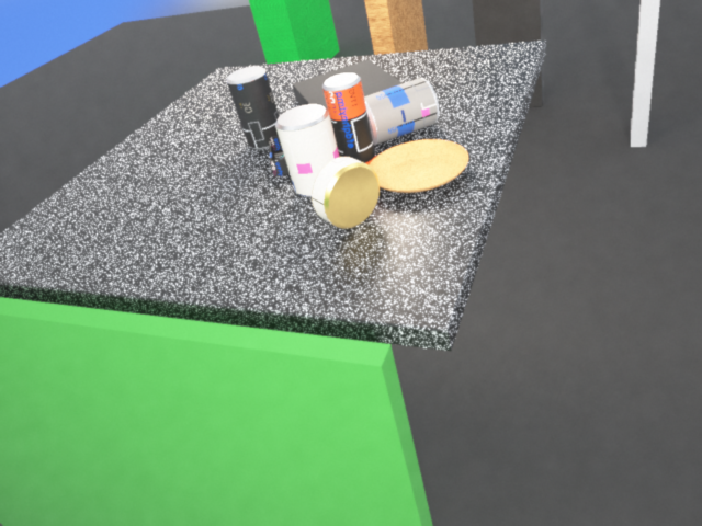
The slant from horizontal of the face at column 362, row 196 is 90°.
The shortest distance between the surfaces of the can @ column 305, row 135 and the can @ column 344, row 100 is 0.2in.
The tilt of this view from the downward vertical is 54°.
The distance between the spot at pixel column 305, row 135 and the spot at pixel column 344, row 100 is 3.0in.
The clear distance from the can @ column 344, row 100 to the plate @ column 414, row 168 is 0.2in.
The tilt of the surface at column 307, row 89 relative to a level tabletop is 1°.
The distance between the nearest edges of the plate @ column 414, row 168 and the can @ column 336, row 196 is 0.8in.
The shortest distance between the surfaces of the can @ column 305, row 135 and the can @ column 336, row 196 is 2.5in.
